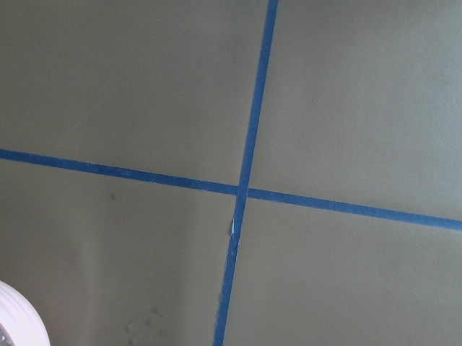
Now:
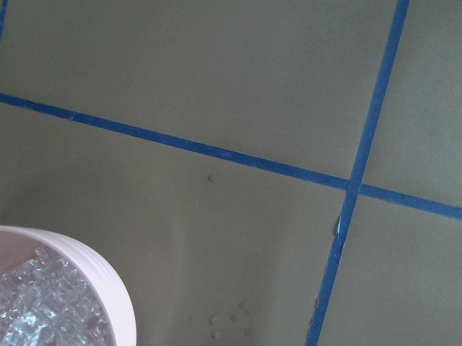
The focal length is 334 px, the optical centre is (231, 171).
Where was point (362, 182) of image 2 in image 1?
[249, 187]
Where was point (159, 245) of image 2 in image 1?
[70, 266]
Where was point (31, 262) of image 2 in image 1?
out of view
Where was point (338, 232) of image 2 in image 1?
[233, 232]
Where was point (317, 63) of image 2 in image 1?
[201, 84]
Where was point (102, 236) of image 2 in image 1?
[10, 265]
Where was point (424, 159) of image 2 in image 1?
[297, 162]
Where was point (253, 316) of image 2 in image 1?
[165, 318]
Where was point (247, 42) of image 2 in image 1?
[136, 67]
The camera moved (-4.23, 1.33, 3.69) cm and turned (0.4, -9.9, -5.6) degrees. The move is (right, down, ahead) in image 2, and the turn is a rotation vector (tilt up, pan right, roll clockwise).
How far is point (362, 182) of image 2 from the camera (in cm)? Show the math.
In image 1: (249, 187)
Lens distortion: small
Without the rotation = (249, 187) rotated by (-0.4, 9.9, 5.6) degrees = (306, 194)
Shift in x = 306 − 362 = -56 px
Pixels from centre = 306 − 231 = 75 px
Depth = (focal length × move right − pixels from centre × move ahead) / shift = (334 × (-4.23) − 75 × 3.69) / (-56) = (-1412.82 − 276.75) / (-56) = -1689.57 / (-56) = 30.2 cm
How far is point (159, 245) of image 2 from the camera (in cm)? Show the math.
In image 1: (70, 266)
Lens distortion: small
Without the rotation = (70, 266) rotated by (-0.4, 9.9, 5.6) degrees = (128, 250)
Shift in x = 128 − 159 = -31 px
Pixels from centre = 128 − 231 = -103 px
Depth = (focal length × move right − pixels from centre × move ahead) / shift = (334 × (-4.23) − (-103) × 3.69) / (-31) = (-1412.82 − (-380.07)) / (-31) = -1032.75 / (-31) = 33.3 cm
